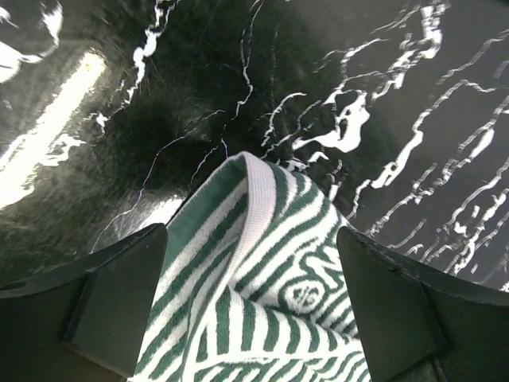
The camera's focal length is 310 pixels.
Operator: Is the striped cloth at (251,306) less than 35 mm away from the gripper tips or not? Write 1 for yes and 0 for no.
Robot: 0
